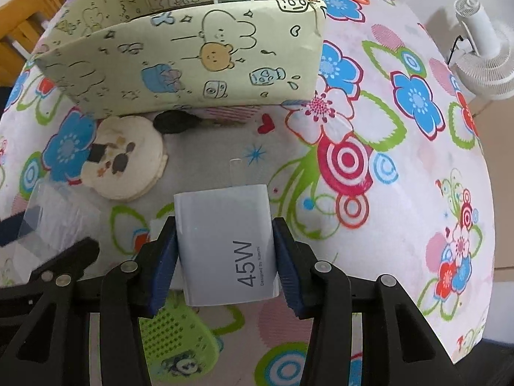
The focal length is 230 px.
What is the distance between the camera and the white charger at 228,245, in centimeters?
9.8 centimeters

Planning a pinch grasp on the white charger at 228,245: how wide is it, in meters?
0.044 meters

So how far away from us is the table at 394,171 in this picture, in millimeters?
154 millimeters

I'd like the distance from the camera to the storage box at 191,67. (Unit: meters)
0.130 meters

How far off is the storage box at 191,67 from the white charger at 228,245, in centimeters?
10.4 centimeters

